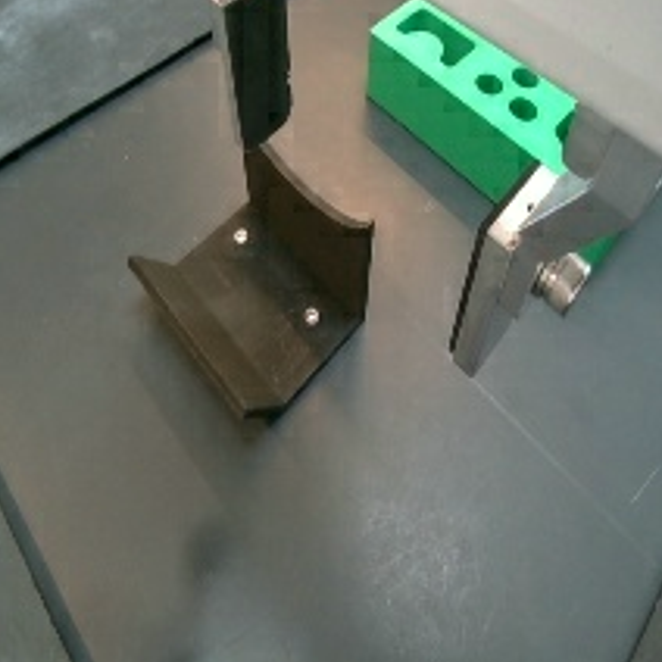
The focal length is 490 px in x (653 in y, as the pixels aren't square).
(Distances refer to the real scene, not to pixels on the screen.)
For the log: distance between the spot at [316, 519] and the spot at [160, 516]?

9.1cm

Identify whichever of the spot at [195, 248] and the spot at [160, 516] lies farther from the camera.

The spot at [195, 248]

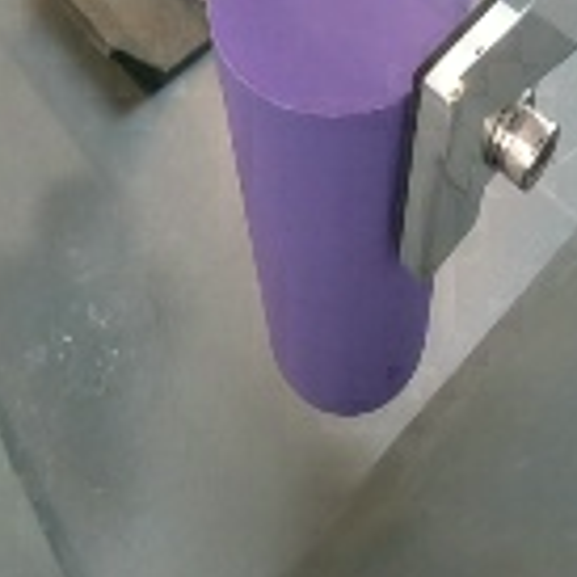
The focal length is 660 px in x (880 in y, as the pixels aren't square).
For the log: distance between the spot at [343, 82] and the spot at [284, 233]?

3.4cm

Identify whichever of the spot at [461, 90] and the spot at [204, 499] lies farther from the camera.

The spot at [204, 499]

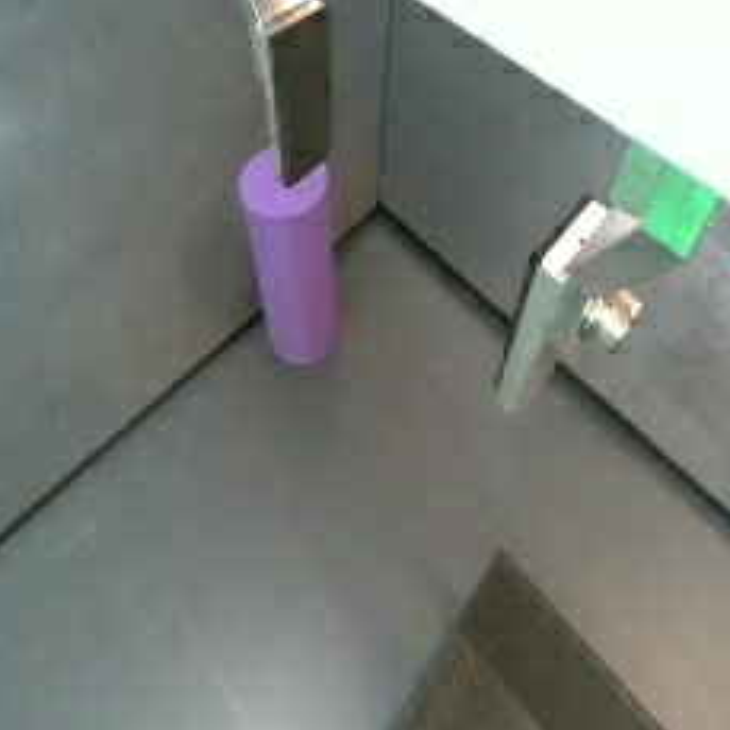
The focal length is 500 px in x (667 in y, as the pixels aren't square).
For the log: distance between the spot at [374, 575] and the spot at [683, 304]?

22.1cm

Identify whichever of the spot at [151, 629] and the spot at [211, 377] lies farther from the camera.

The spot at [211, 377]

